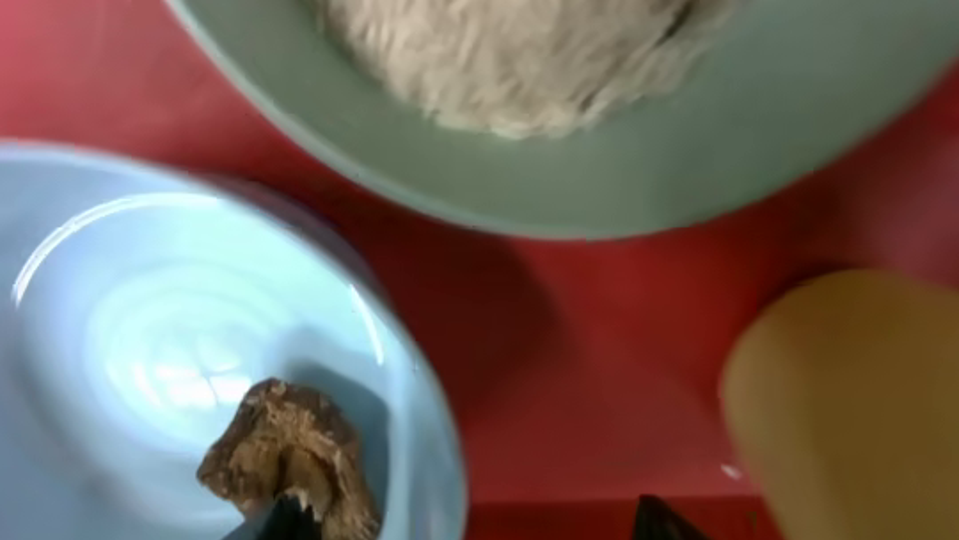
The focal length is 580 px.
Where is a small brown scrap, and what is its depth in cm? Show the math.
Location: (290, 471)
Edge pixels: (233, 420), (380, 519)
Apparent size = sqrt((380 - 233)^2 + (519 - 420)^2) = 177 px
True size: about 3.6 cm
Depth = focal length * true size / apparent size = 580 * 3.6 / 177 = 11.8 cm
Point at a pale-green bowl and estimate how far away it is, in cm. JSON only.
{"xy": [617, 107], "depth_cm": 11.2}
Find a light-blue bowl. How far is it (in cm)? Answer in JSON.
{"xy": [64, 356], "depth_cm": 12.4}
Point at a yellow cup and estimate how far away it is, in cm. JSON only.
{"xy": [899, 427], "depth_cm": 9.8}
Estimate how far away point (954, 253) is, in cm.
13.9
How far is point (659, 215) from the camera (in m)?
0.08
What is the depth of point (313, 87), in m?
0.09
